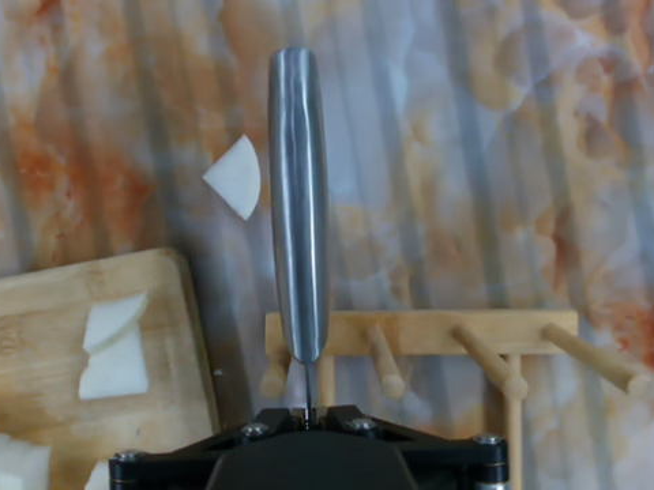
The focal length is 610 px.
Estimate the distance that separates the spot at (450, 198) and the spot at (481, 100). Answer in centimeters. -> About 5.3 centimeters
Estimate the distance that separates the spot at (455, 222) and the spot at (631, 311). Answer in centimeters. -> About 10.3 centimeters
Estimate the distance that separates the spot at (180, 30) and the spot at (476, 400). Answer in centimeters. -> About 24.8 centimeters
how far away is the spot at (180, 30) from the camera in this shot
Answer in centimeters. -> About 32.0 centimeters
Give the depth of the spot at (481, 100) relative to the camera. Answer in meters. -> About 0.321 meters
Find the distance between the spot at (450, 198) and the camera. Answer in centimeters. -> About 32.3 centimeters
